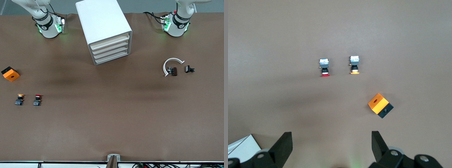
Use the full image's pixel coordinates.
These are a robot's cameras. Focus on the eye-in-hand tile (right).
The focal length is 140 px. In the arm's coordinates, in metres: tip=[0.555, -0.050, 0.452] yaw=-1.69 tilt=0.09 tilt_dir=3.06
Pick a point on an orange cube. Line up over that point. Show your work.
Orange cube: at (380, 105)
Where the gripper would land: (337, 77)
Offset right in the picture: about 0.182 m
Offset up in the picture: about -0.110 m
Picture right, in the arm's axes = (cos(yaw), sin(yaw)) = (cos(-1.69), sin(-1.69)) = (-0.119, -0.993)
Picture up, in the arm's axes = (-sin(yaw), cos(yaw)) = (0.993, -0.119)
Move = offset right * picture right + offset up * picture up = 0.182 * (-0.119, -0.993) + (-0.110) * (0.993, -0.119) = (-0.131, -0.168) m
Goal = tip + move = (0.555, -0.050) + (-0.131, -0.168) = (0.424, -0.218) m
Distance to move = sqrt((-0.131)^2 + (-0.168)^2) = 0.213 m
Lined up already (within 0.02 m)? 0.213 >= 0.02, so no
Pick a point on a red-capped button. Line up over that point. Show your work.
Red-capped button: at (325, 67)
Where the gripper would land: (337, 77)
Offset right in the picture: about -0.049 m
Offset up in the picture: about 0.047 m
Picture right, in the arm's axes = (cos(yaw), sin(yaw)) = (cos(-1.69), sin(-1.69)) = (-0.119, -0.993)
Picture up, in the arm's axes = (-sin(yaw), cos(yaw)) = (0.993, -0.119)
Move = offset right * picture right + offset up * picture up = -0.049 * (-0.119, -0.993) + 0.047 * (0.993, -0.119) = (0.053, 0.043) m
Goal = tip + move = (0.555, -0.050) + (0.053, 0.043) = (0.608, -0.007) m
Distance to move = sqrt(0.053^2 + 0.043^2) = 0.068 m
Lined up already (within 0.02 m)? 0.068 >= 0.02, so no
